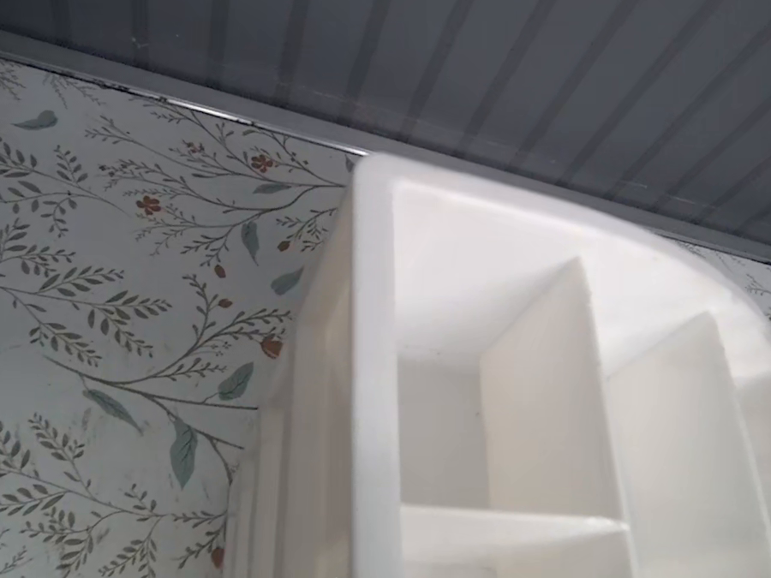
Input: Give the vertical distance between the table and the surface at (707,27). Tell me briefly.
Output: Its height is 0.16 m.
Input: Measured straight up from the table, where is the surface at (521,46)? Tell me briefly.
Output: It's 0.10 m up.
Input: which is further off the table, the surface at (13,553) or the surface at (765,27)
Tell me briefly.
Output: It's the surface at (765,27).
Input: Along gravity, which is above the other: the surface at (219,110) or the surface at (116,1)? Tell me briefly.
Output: The surface at (116,1) is higher.
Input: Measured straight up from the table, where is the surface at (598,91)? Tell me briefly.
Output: It's 0.08 m up.
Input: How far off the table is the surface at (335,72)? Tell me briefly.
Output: Its height is 0.03 m.
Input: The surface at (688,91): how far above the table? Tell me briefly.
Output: Its height is 0.11 m.
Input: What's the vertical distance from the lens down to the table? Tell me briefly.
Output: It's 0.36 m up.
